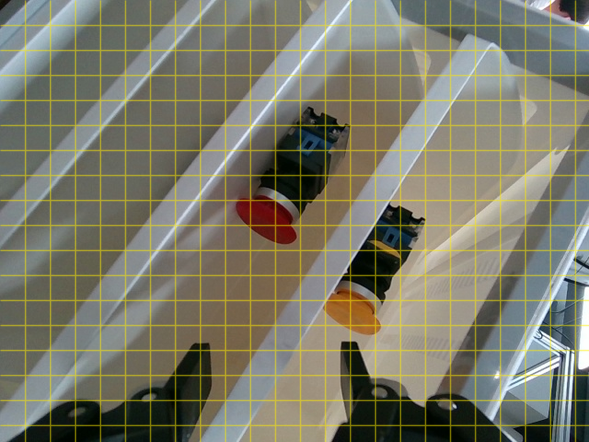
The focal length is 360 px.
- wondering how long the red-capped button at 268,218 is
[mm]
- Approximately 37 mm.
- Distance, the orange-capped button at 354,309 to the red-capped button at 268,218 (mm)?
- Approximately 70 mm.
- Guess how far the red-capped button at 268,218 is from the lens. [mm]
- Approximately 193 mm.
